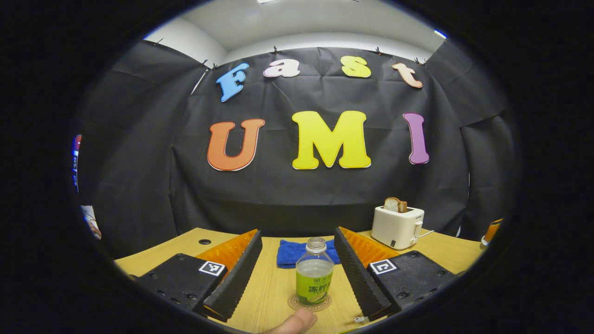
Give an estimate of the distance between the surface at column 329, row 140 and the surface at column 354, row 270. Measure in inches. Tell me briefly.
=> About 22.1 in apart.
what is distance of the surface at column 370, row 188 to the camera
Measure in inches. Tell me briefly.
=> Somewhere near 22.1 in.
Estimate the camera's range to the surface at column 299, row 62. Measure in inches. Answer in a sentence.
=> That's 27.0 in.
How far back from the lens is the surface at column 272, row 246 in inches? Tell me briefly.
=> Somewhere near 18.5 in.
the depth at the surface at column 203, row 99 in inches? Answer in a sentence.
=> It's roughly 26.7 in from the lens.
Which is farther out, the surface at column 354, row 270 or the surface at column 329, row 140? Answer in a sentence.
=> I'd go with the surface at column 329, row 140.
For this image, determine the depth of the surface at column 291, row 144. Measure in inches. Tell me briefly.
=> Roughly 23.6 in.
